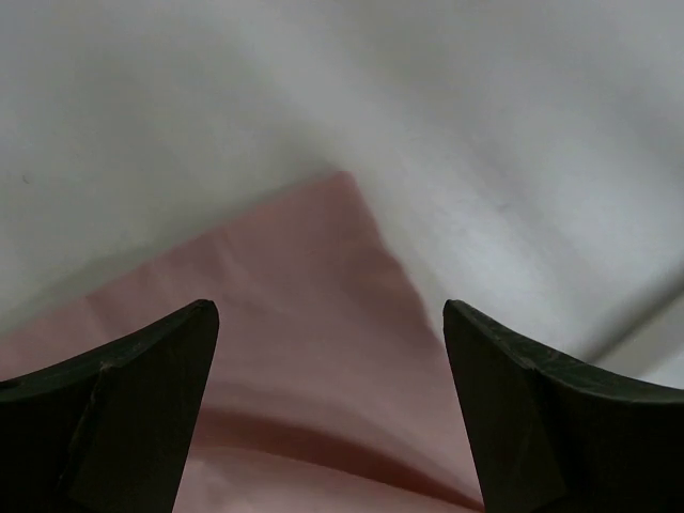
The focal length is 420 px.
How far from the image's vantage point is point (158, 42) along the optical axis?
0.148m

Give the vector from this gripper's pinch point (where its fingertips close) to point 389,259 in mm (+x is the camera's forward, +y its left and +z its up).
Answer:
(21, -24, 18)

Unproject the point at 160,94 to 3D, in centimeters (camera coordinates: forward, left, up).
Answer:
(15.2, 6.8, 6.2)

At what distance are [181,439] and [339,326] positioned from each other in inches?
2.98

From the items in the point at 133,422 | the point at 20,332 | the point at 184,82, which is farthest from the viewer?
the point at 20,332

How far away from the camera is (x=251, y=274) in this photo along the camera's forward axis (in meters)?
0.169

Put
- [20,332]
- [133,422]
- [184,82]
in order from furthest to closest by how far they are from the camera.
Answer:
1. [20,332]
2. [184,82]
3. [133,422]

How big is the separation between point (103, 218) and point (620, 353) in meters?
0.223

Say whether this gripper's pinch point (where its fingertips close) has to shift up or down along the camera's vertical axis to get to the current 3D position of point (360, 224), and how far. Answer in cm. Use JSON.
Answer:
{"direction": "up", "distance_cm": 3.1}

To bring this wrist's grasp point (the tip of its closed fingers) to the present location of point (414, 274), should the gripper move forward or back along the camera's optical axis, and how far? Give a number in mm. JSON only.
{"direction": "forward", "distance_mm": 23}

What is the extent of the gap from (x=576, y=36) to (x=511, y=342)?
122mm

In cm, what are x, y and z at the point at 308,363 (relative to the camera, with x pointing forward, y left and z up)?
(17.9, 1.6, -4.3)

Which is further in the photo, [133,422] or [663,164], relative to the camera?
[663,164]

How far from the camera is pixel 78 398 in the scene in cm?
7.3

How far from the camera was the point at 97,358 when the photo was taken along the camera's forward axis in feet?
0.299

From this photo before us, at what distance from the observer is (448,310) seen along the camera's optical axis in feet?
0.472

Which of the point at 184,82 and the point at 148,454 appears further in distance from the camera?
the point at 184,82

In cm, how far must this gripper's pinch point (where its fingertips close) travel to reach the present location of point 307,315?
2.7

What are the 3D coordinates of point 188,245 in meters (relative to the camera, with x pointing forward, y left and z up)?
(0.167, 0.063, 0.007)

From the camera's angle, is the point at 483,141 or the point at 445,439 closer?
the point at 483,141

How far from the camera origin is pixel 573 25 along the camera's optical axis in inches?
5.89

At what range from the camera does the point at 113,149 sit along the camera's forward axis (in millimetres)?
157

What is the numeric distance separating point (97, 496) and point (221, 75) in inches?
5.27

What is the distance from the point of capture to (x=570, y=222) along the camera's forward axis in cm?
16.9

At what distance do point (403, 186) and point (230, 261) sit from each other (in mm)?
75

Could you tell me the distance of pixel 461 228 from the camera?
0.168m

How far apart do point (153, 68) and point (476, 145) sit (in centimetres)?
12.3
